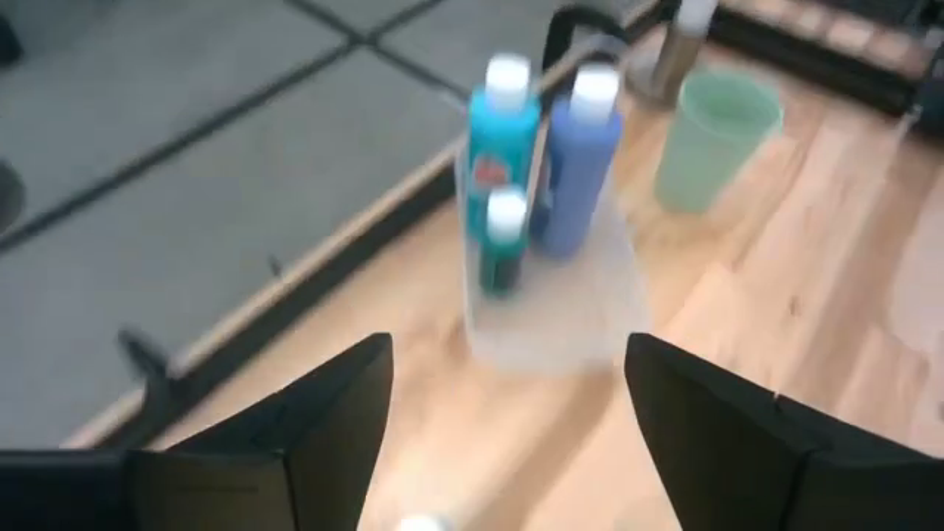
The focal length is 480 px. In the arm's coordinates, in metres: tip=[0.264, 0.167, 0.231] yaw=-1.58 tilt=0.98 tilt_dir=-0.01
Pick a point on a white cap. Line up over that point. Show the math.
White cap: pixel (509, 65)
Where the gripper would land: (493, 523)
Offset right in the image ≈ 0.012 m
Offset up in the image ≈ 0.239 m
Image right, in the arm's axes = (cos(yaw), sin(yaw)) = (cos(-1.58), sin(-1.58)) = (-0.009, -1.000)
Image up, in the arm's axes = (-sin(yaw), cos(yaw)) = (1.000, -0.009)
Move = offset right × image right + offset up × image up = 0.012 × (-0.009, -1.000) + 0.239 × (1.000, -0.009) = (0.239, -0.014) m
Target = tip + move = (0.264, 0.167) + (0.239, -0.014) = (0.503, 0.153) m
Distance to move = √(0.239² + (-0.014)²) = 0.239 m
Already lined up (within 0.02 m)? 0.239 ≥ 0.02, so no
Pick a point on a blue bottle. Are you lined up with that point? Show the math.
Blue bottle: pixel (503, 105)
Where the gripper would land: (493, 523)
Offset right in the image ≈ 0.008 m
Offset up in the image ≈ 0.223 m
Image right, in the arm's axes = (cos(yaw), sin(yaw)) = (cos(-1.58), sin(-1.58)) = (-0.009, -1.000)
Image up, in the arm's axes = (-sin(yaw), cos(yaw)) = (1.000, -0.009)
Move = offset right × image right + offset up × image up = 0.008 × (-0.009, -1.000) + 0.223 × (1.000, -0.009) = (0.223, -0.010) m
Target = tip + move = (0.264, 0.167) + (0.223, -0.010) = (0.487, 0.157) m
Distance to move = √(0.223² + (-0.010)²) = 0.223 m
Lined up (within 0.02 m)? 0.223 ≥ 0.02, so no
